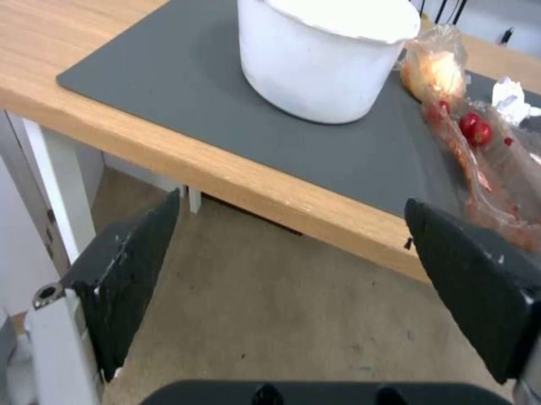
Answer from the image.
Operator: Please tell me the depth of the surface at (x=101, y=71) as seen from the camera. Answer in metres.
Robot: 0.30
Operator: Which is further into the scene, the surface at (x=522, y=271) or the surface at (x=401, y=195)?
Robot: surface at (x=401, y=195)
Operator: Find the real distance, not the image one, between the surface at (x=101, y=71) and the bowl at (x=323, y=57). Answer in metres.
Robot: 0.24
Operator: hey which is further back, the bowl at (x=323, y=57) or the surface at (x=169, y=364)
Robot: surface at (x=169, y=364)
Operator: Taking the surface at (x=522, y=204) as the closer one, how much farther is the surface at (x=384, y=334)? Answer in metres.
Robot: 0.75
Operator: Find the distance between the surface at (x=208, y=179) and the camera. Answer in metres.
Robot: 0.26
